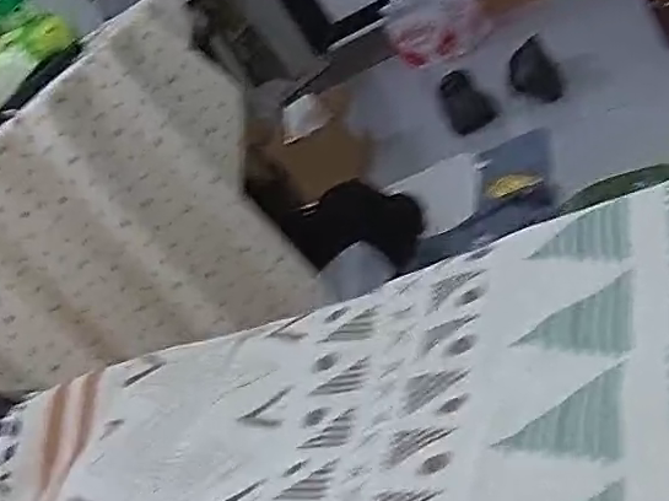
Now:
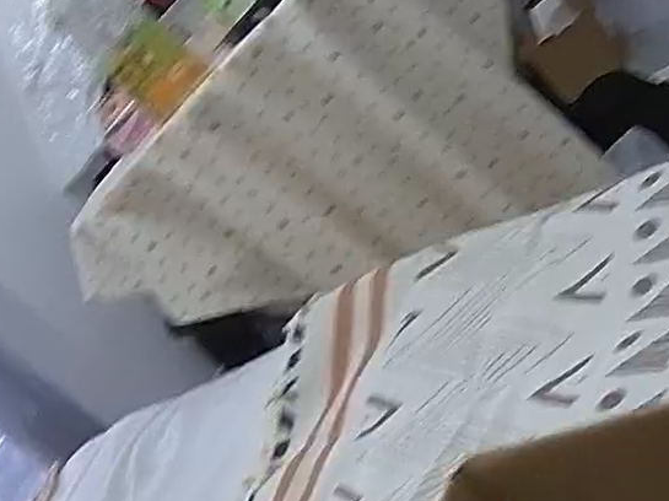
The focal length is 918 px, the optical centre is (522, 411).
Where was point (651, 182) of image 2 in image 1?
[336, 316]
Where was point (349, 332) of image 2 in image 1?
[60, 432]
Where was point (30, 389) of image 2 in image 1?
out of view
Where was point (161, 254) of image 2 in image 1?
out of view
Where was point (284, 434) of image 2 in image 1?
out of view
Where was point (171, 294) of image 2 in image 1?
out of view
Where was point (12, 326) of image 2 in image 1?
out of view
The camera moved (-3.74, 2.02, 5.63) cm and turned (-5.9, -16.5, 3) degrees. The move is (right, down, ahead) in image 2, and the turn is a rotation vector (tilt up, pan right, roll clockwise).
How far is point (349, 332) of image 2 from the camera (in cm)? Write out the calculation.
In image 1: (60, 432)
Lens distortion: too large to triangulate
Estimated depth ≈ 79.0 cm
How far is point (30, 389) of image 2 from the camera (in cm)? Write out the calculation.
In image 1: out of view, so can't triangulate
Estimated depth ≈ 209.6 cm
